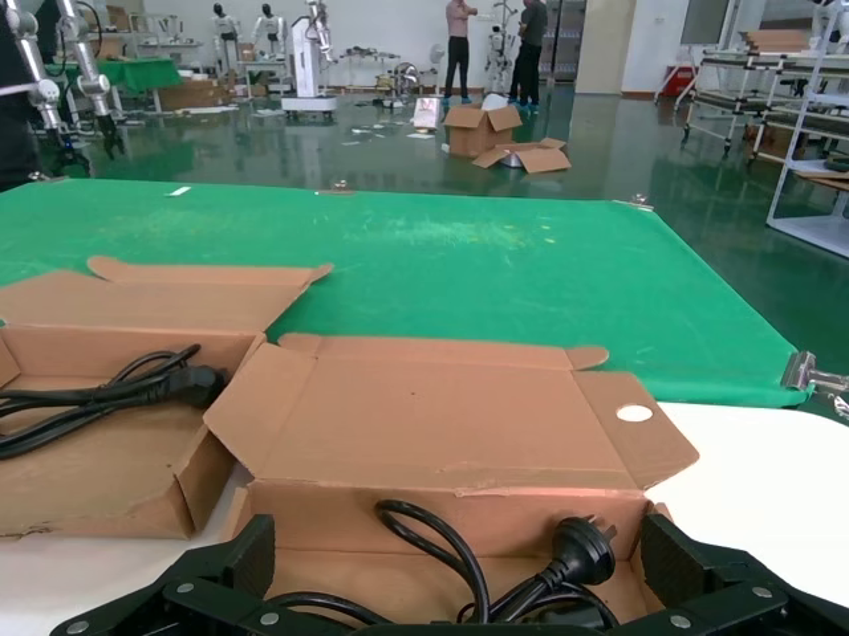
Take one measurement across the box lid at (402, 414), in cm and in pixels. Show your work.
Actual size ≈ 31.2 cm
Edge pixels: (213, 406), (674, 427)
Size in pixels = √((674 − 213)² + (427 − 406)²) = 461 px
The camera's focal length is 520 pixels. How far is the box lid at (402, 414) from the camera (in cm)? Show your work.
Distance = focal length × actual size ÷ size in pixels = 520 × 31.2 ÷ 461 = 35.2 cm
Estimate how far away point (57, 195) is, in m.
0.932
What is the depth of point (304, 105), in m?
5.792
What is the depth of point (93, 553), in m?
0.318
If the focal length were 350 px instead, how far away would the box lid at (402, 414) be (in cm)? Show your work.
Distance = focal length × actual size ÷ size in pixels = 350 × 31.2 ÷ 461 = 23.7 cm
